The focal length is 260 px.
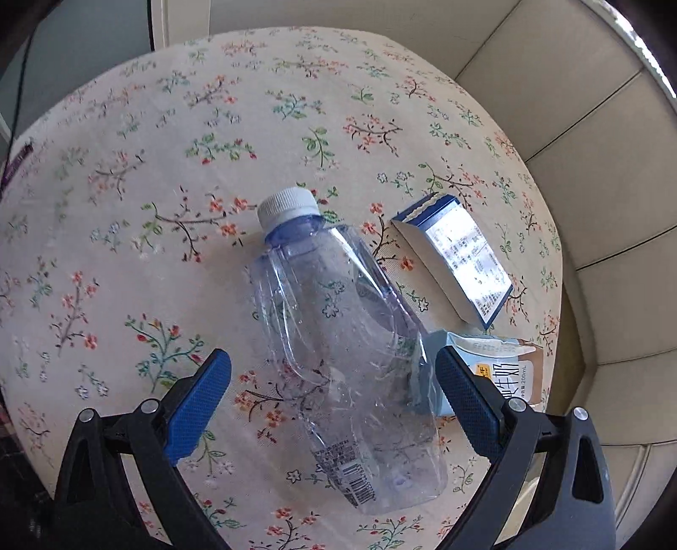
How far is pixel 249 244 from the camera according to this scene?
149mm

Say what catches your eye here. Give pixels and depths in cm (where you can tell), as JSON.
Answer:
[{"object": "round floral-cloth tabletop", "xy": [127, 177], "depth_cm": 13.5}, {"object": "crushed clear plastic bottle", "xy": [342, 351]}]

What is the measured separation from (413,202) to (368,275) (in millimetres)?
104

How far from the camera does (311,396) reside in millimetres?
136

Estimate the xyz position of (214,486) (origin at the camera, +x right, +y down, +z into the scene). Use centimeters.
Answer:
(-7.0, 12.1, 10.5)

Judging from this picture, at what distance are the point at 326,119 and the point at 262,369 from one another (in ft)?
0.653

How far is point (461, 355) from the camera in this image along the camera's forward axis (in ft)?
0.460

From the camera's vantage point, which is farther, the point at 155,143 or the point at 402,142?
the point at 402,142

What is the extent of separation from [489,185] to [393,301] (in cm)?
19.9

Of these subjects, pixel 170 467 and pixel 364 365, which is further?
pixel 364 365

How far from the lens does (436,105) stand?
0.769 feet

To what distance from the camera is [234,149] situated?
16.3 centimetres

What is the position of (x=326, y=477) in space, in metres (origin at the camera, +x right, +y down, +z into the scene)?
(-0.004, 0.119, 0.125)

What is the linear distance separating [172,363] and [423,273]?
0.561 ft

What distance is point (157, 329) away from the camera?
0.121 metres

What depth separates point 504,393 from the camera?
13.9 cm

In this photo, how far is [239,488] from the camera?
109 millimetres

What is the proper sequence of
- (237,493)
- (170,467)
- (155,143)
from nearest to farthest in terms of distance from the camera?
(170,467)
(237,493)
(155,143)
